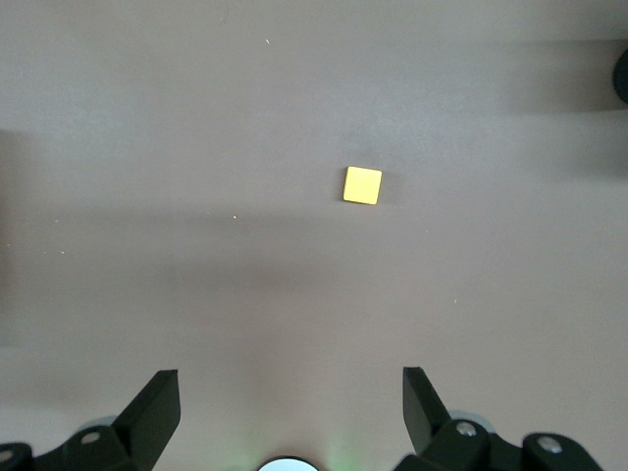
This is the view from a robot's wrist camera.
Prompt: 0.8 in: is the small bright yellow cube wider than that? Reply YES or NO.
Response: YES

